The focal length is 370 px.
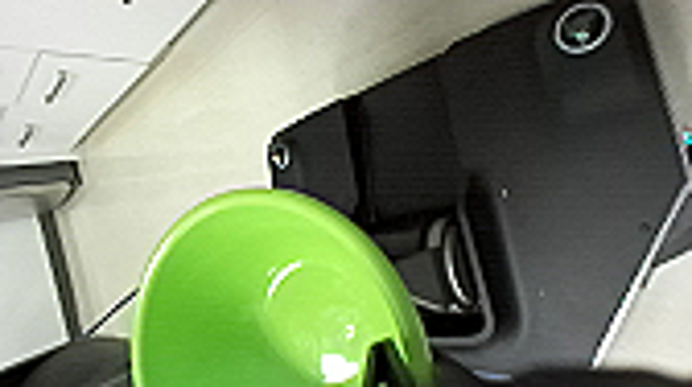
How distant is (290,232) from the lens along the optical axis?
15.8 cm

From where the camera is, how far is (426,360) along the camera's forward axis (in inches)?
4.76

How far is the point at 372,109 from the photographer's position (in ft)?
2.245

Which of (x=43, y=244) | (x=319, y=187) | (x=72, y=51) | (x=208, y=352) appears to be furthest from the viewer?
(x=43, y=244)

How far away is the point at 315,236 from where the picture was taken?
15.8cm

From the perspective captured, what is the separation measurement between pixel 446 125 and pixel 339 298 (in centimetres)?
45.1

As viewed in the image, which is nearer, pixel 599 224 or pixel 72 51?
pixel 599 224

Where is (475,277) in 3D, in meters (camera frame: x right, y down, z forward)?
(0.165, 0.107, 0.471)

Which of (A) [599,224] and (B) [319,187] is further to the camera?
(B) [319,187]

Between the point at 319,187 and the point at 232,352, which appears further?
the point at 319,187

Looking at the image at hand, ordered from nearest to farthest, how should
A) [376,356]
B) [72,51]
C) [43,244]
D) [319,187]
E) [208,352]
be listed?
[376,356] < [208,352] < [319,187] < [72,51] < [43,244]

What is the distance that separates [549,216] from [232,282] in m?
0.412

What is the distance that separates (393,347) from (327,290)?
57 millimetres

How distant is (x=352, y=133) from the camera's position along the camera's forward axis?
67.7cm

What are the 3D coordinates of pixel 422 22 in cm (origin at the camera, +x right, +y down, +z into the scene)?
(17.2, -38.3, 83.1)

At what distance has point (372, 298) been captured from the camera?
0.160m

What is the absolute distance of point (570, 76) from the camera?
0.435 metres

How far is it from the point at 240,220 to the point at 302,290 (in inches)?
1.82

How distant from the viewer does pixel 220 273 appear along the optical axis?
0.167 meters

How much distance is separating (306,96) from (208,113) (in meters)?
0.512

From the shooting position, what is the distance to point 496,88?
0.486 m

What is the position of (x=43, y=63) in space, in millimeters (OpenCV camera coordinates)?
(-1002, -432, 1233)

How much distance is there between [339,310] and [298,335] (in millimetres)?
24
